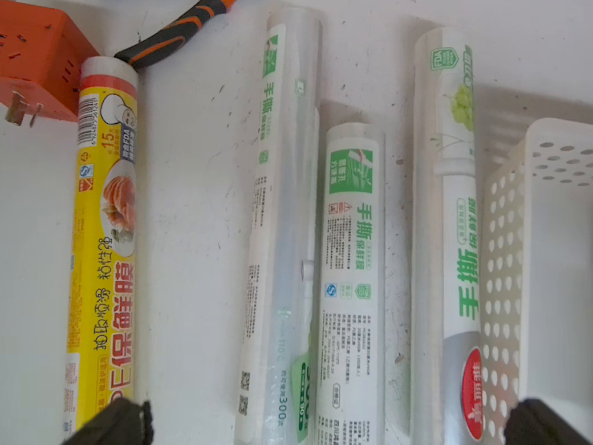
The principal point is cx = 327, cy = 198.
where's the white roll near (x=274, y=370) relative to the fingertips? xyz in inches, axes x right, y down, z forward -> (-1.3, 2.0, 5.7)
